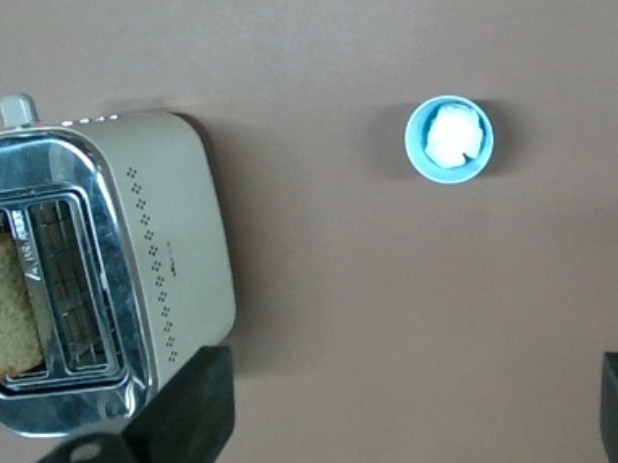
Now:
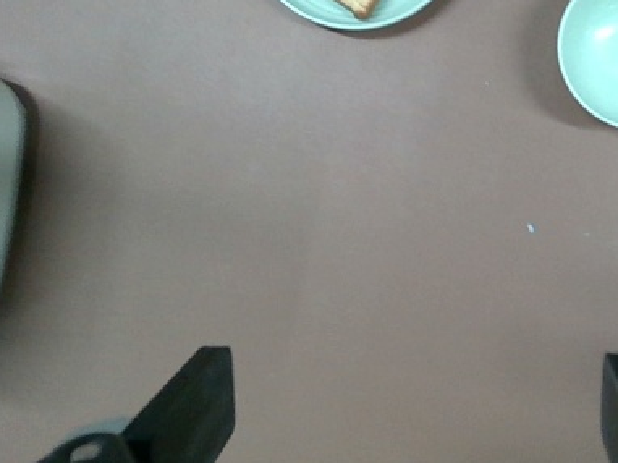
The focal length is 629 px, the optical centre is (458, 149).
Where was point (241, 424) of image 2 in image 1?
[473, 333]
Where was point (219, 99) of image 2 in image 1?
[361, 67]
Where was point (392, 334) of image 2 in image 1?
[577, 219]
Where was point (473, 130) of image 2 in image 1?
[596, 22]
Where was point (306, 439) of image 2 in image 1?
[531, 327]
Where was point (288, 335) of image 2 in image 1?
[489, 249]
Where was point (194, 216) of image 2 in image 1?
[374, 175]
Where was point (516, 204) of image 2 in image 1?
out of view
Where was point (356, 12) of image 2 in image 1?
out of view
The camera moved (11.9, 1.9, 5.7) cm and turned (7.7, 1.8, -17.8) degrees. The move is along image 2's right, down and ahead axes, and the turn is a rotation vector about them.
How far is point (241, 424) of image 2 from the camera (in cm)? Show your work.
In image 1: (473, 333)
Lens distortion: small
Corrected for the turn = (473, 333) rotated by (-7.7, -1.8, 17.8) degrees = (380, 420)
Disparity in x = 380 - 241 = 139 px
Pixels from centre = 380 - 458 = -78 px
Depth = (focal length * move right - pixels from centre * move ahead) / disparity = (629 * 11.9 - (-78) * 5.7) / 139 = (7485.1 - (-444.6)) / 139 = 7929.7 / 139 = 57.0 cm
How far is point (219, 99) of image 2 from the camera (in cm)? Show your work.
In image 1: (361, 67)
Lens distortion: small
Corrected for the turn = (361, 67) rotated by (-7.7, -1.8, 17.8) degrees = (359, 122)
Disparity in x = 359 - 219 = 140 px
Pixels from centre = 359 - 458 = -99 px
Depth = (focal length * move right - pixels from centre * move ahead) / disparity = (629 * 11.9 - (-99) * 5.7) / 140 = (7485.1 - (-564.3)) / 140 = 8049.4 / 140 = 57.5 cm
